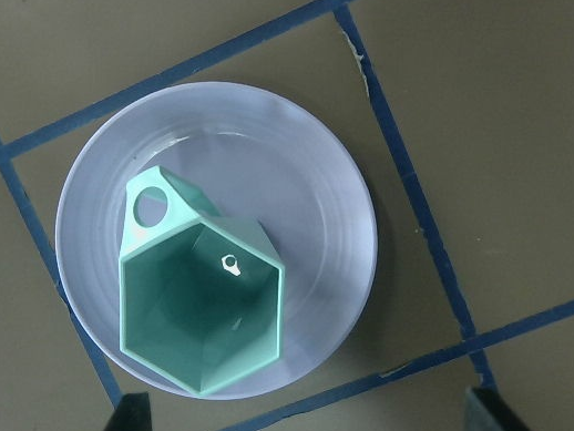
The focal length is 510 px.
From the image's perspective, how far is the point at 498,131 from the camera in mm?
328

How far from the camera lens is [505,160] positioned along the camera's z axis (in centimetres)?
33.0

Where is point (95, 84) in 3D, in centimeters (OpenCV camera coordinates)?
(-12.4, -8.5, 32.9)

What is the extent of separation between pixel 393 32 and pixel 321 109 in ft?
0.207

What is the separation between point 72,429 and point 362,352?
21.5cm

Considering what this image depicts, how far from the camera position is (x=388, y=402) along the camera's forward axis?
13.95 inches

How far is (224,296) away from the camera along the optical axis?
339 millimetres

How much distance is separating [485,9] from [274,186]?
168mm

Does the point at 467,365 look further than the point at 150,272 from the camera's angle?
Yes

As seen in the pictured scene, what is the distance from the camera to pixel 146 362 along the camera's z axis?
24.5cm

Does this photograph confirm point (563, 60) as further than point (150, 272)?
Yes

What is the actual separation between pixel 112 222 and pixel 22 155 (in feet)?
0.249

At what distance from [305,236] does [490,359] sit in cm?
14.9

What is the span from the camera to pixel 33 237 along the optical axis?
34.4cm

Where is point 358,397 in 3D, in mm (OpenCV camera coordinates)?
(49, 125, 355)

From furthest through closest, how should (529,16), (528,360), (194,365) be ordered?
(528,360) > (529,16) > (194,365)

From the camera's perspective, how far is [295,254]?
0.337 metres

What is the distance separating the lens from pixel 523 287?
341mm

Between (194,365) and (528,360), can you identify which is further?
(528,360)

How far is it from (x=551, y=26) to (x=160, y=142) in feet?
0.819

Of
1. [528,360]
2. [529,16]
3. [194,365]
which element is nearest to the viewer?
[194,365]

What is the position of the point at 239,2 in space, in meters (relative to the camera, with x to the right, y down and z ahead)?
(-0.029, -0.133, 0.320)

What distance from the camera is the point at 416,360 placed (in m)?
0.349
